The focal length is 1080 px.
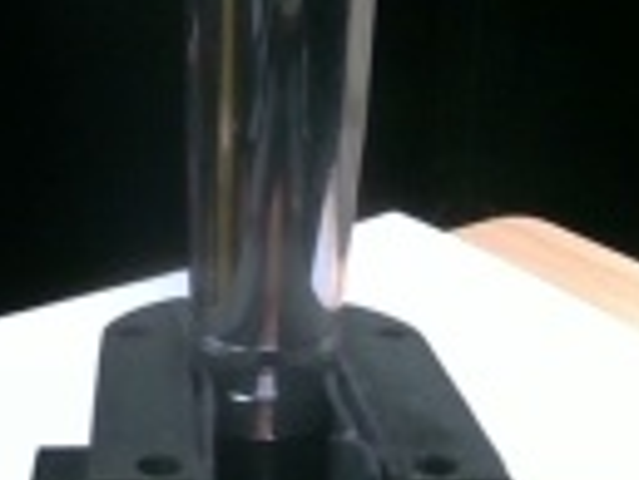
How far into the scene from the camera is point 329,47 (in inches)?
3.07

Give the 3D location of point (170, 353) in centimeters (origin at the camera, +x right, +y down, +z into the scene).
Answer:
(-1.2, 0.9, 8.3)

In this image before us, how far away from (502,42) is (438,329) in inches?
41.26

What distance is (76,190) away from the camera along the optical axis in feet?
3.970

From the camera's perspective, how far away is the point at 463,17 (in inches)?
60.05

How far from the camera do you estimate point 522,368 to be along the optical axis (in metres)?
0.514

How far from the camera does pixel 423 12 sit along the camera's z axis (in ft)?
4.989

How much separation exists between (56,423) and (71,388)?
29 millimetres

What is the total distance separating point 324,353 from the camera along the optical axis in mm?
82

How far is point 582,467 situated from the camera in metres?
0.440

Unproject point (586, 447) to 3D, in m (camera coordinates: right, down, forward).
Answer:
(0.108, 0.086, 0.455)

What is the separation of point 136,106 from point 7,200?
183 millimetres

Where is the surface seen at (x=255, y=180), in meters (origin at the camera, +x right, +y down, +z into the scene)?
(-0.005, -0.004, 0.078)

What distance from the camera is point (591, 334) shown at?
544mm

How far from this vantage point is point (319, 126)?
78mm
